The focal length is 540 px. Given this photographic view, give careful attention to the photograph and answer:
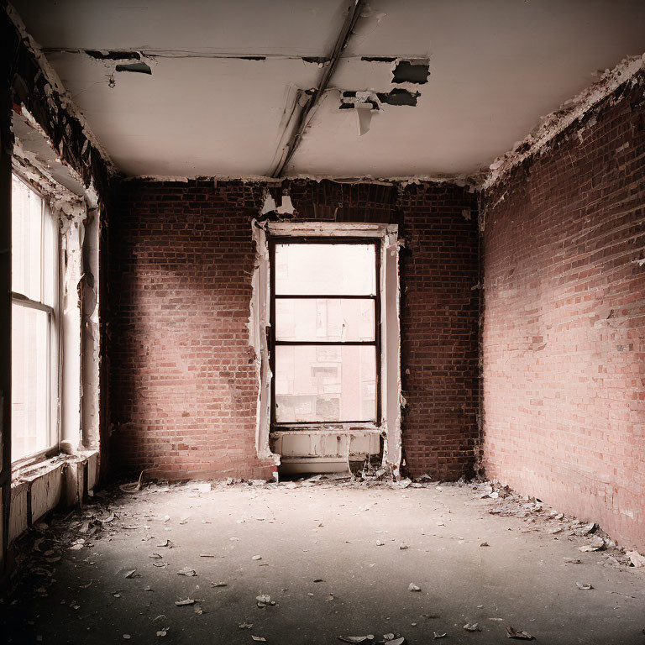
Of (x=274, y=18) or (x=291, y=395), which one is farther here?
(x=291, y=395)

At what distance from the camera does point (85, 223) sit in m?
4.86

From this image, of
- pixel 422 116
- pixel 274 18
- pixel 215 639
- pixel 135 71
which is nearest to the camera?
pixel 215 639

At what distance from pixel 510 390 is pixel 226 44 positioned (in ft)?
12.2

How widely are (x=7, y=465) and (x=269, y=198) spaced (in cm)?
353

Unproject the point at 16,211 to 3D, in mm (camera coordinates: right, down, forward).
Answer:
(-2212, -804, 3936)

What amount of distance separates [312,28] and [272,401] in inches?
144

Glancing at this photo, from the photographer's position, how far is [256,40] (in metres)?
3.10

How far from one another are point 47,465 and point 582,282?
166 inches

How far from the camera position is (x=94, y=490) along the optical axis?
475 centimetres

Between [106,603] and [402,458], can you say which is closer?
[106,603]

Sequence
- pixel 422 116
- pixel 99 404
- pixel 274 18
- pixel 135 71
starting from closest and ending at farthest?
pixel 274 18
pixel 135 71
pixel 422 116
pixel 99 404

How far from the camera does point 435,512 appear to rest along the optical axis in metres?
4.46

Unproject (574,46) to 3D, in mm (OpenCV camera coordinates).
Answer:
(1473, -1610, 3178)

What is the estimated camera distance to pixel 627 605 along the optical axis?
2760mm

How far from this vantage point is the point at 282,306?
5.71 metres

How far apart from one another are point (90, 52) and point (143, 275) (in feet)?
8.28

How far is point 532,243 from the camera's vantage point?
461cm

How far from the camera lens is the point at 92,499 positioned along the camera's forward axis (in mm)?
4637

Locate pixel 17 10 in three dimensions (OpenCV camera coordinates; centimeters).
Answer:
(-158, -162, 282)

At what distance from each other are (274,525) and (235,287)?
7.89 feet

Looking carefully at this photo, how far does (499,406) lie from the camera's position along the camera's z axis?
5.24m

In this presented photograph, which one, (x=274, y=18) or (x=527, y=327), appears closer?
(x=274, y=18)
